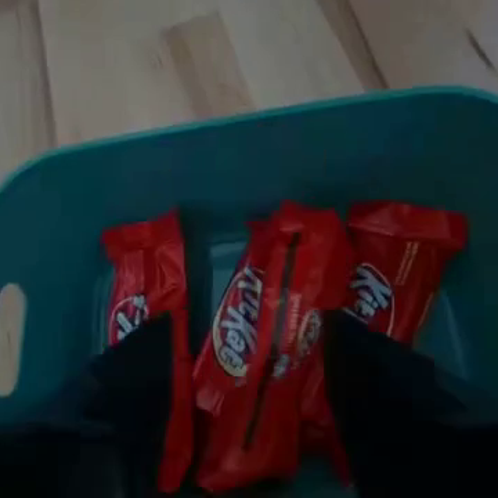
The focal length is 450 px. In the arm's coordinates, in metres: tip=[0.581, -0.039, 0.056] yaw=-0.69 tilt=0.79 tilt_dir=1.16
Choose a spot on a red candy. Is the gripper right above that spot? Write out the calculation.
Red candy: pixel (233, 361)
Where the gripper would land: (254, 345)
Offset right in the picture ≈ -0.008 m
Offset up in the picture ≈ -0.003 m
Picture right, in the arm's axes = (cos(yaw), sin(yaw)) = (cos(-0.69), sin(-0.69)) = (0.771, -0.637)
Picture up, in the arm's axes = (-sin(yaw), cos(yaw)) = (0.637, 0.771)
Move = offset right · picture right + offset up · picture up = -0.008 · (0.771, -0.637) + (-0.003) · (0.637, 0.771) = (-0.008, 0.003) m
Goal = tip + move = (0.581, -0.039) + (-0.008, 0.003) = (0.573, -0.036) m
Length of the move = √((-0.008)² + 0.003²) = 0.009 m
Lined up (within 0.02 m)? 0.009 < 0.02, so yes
